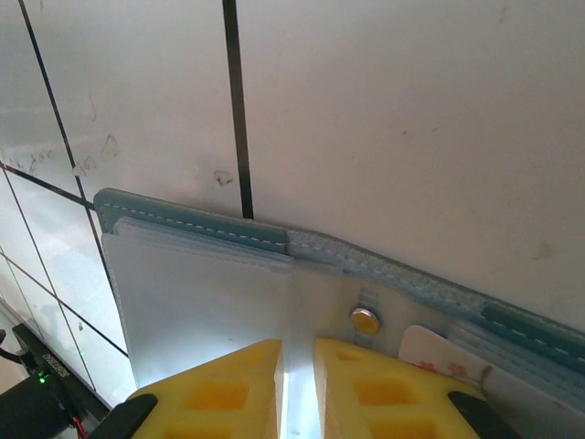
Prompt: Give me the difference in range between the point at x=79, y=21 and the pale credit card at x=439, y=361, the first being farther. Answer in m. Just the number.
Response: 0.036

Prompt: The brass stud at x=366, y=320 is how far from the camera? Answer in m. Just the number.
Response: 0.080

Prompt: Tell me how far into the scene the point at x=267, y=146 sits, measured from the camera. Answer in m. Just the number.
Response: 0.082

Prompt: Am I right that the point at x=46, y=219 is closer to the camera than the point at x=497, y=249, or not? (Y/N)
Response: N

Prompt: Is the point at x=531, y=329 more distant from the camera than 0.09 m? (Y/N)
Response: N

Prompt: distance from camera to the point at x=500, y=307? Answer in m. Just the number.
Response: 0.063

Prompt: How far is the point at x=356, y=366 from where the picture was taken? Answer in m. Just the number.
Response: 0.073

